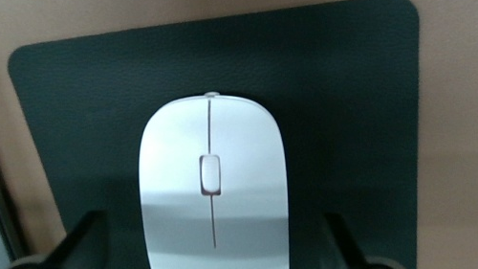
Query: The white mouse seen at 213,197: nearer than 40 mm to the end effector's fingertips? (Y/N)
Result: Y
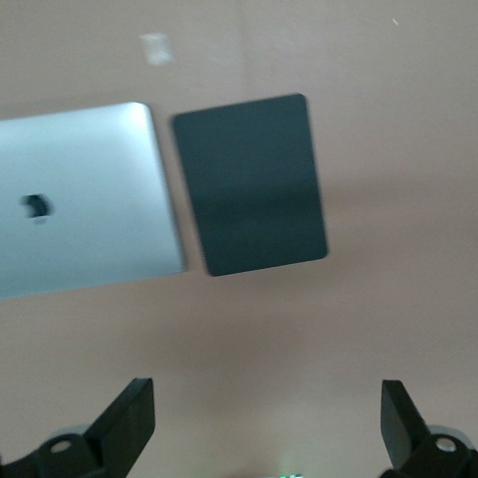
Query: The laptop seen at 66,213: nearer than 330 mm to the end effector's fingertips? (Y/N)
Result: N
